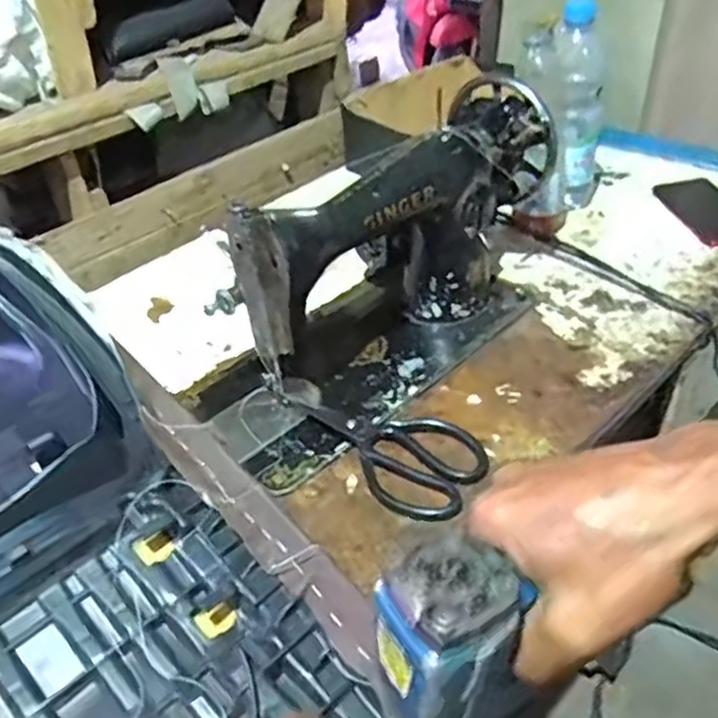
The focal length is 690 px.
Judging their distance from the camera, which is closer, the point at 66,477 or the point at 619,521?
the point at 619,521

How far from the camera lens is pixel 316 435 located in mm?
611

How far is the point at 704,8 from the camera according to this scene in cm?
96.2

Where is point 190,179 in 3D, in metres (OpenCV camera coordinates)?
(-0.254, -0.271, 1.048)

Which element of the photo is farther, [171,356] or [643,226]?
[643,226]

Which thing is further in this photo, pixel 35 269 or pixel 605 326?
pixel 605 326

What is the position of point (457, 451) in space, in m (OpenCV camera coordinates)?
(0.083, 0.078, 0.583)

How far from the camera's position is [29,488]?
452 millimetres

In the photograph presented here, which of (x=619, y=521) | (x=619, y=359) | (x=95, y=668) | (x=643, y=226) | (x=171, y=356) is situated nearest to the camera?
(x=619, y=521)

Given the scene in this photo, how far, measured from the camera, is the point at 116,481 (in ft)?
1.581

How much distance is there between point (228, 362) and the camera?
2.302ft

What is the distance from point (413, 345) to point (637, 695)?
812 mm

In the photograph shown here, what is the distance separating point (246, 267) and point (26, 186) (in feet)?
1.889

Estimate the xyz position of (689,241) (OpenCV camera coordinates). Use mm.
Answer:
(381, -136, 802)

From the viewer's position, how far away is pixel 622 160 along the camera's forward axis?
3.180 feet

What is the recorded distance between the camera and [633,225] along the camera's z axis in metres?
0.847

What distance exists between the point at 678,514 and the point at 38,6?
949 millimetres

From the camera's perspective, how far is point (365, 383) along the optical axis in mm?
662

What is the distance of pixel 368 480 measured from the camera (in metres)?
0.562

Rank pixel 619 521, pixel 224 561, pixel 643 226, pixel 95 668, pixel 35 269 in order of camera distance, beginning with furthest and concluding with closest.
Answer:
pixel 643 226 > pixel 35 269 > pixel 224 561 > pixel 95 668 > pixel 619 521

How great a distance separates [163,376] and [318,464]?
0.215 meters

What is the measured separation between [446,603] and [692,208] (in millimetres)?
752

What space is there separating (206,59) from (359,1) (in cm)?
30.5
